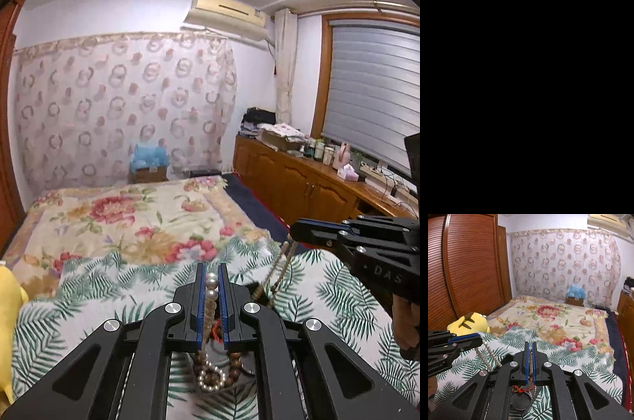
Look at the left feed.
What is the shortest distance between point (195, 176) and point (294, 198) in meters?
1.087

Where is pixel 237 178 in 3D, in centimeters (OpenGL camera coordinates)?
(21.0, 24.6, -149.5)

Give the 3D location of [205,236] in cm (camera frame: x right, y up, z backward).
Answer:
(-2.1, -11.9, -88.4)

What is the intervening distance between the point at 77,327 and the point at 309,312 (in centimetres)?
38.0

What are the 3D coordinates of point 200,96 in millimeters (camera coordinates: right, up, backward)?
(-99, 1161, -1786)

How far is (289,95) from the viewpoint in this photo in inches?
69.15

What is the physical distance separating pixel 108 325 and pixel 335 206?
144.6cm

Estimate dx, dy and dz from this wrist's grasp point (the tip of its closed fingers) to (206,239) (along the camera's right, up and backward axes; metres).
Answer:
(-0.015, -0.085, -0.737)

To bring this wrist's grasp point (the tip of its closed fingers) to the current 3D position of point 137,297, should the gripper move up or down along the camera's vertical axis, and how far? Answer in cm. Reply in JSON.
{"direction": "down", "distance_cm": 9.6}

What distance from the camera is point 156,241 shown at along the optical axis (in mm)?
815

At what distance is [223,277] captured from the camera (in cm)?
10.3

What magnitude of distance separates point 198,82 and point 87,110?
1113 mm

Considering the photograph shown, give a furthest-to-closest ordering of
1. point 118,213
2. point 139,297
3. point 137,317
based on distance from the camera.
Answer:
point 118,213, point 139,297, point 137,317

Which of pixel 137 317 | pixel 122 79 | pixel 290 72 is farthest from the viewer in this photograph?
pixel 290 72

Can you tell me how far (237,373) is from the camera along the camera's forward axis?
18.3cm

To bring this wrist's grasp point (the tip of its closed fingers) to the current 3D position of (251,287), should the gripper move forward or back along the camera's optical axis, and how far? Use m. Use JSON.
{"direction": "forward", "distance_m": 0.132}

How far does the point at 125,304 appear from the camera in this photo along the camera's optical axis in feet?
0.862

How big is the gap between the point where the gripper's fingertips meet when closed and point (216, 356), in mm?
161

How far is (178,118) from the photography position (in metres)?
1.844

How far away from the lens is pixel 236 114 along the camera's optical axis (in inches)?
80.77

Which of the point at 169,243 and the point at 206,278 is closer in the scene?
the point at 206,278

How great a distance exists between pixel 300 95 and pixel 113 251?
215.9 centimetres

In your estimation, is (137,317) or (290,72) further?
(290,72)

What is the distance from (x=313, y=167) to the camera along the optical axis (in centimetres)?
135.2

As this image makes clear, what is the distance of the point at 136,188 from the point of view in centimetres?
123.1

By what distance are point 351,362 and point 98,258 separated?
78.4cm
